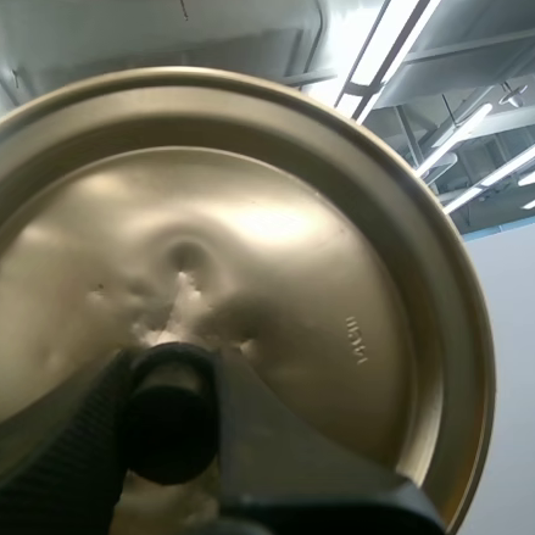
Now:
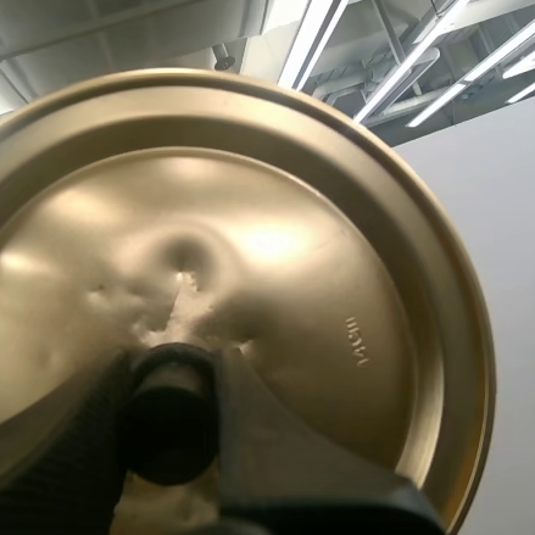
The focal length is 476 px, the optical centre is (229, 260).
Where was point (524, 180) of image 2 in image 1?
[534, 297]
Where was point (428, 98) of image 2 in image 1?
[445, 197]
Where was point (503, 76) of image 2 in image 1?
[519, 183]
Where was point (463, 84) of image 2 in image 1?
[480, 188]
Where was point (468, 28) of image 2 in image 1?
[485, 137]
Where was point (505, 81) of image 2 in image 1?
[520, 188]
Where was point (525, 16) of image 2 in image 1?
out of view
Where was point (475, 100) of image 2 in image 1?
[492, 204]
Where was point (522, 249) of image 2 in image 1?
[532, 363]
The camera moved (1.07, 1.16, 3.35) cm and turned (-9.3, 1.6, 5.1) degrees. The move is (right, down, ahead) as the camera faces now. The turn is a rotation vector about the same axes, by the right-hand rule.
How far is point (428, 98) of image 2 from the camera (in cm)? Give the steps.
Same point in image 1: (445, 197)
Lens distortion: small
With the camera's turn undone = (445, 197) rotated by (9.3, -1.6, -5.1) degrees = (427, 98)
Disparity in x = 427 - 428 = -1 px, too small to triangulate
Estimated depth ≈ 489.8 cm
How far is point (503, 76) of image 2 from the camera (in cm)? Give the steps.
Same point in image 1: (519, 183)
Lens distortion: small
With the camera's turn undone = (519, 183) rotated by (9.3, -1.6, -5.1) degrees = (502, 77)
Disparity in x = 502 - 503 = -1 px, too small to triangulate
Estimated depth ≈ 499.0 cm
